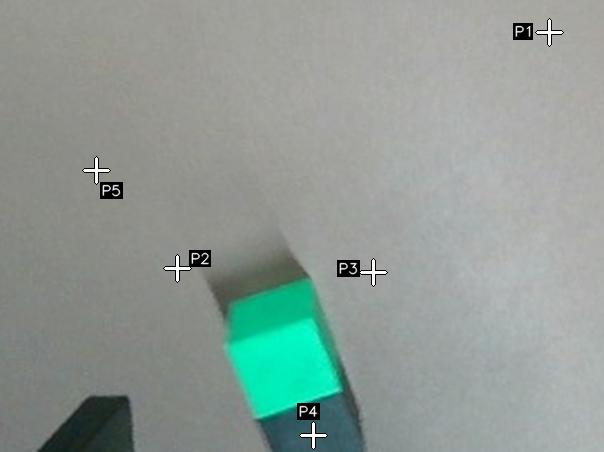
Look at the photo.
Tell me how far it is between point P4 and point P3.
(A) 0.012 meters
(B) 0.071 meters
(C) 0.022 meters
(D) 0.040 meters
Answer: B
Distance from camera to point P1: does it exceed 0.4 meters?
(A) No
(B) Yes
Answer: A
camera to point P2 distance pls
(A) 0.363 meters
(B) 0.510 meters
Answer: A
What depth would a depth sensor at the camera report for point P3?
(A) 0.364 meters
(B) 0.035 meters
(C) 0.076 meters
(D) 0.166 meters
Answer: A
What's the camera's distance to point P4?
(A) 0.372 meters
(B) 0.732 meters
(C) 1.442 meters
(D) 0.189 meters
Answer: A
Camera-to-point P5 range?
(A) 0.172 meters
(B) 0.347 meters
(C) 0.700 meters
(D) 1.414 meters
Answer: B
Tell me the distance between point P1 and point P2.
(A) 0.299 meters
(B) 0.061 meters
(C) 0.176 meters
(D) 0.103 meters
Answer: C
